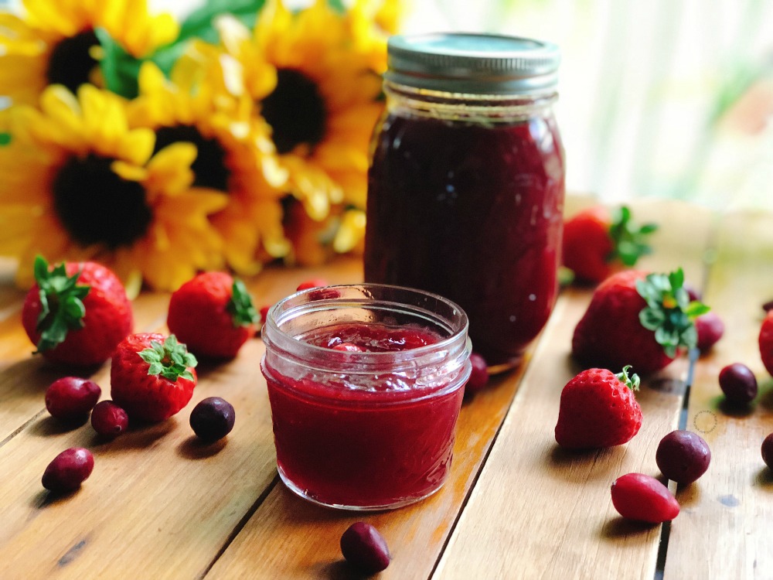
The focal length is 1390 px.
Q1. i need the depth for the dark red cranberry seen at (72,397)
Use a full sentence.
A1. The dark red cranberry seen at (72,397) sits 532 mm from the camera.

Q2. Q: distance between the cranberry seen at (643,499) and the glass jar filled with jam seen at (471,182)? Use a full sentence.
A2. Going straight from the cranberry seen at (643,499) to the glass jar filled with jam seen at (471,182) covers 143 mm.

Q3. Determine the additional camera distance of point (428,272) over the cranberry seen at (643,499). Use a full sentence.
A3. Relative to the cranberry seen at (643,499), point (428,272) is further back by 84 mm.

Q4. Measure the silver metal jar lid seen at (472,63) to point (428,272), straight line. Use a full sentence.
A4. The distance of the silver metal jar lid seen at (472,63) from point (428,272) is about 87 mm.

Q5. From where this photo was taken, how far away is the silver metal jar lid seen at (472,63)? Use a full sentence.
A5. In this image, the depth of the silver metal jar lid seen at (472,63) is roughly 532 mm.

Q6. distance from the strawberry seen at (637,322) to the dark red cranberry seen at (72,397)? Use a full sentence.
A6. The dark red cranberry seen at (72,397) lies at a distance from the strawberry seen at (637,322) of about 230 mm.

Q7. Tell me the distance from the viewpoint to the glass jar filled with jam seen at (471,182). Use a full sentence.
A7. From the viewpoint of this photo, the glass jar filled with jam seen at (471,182) is 545 mm away.

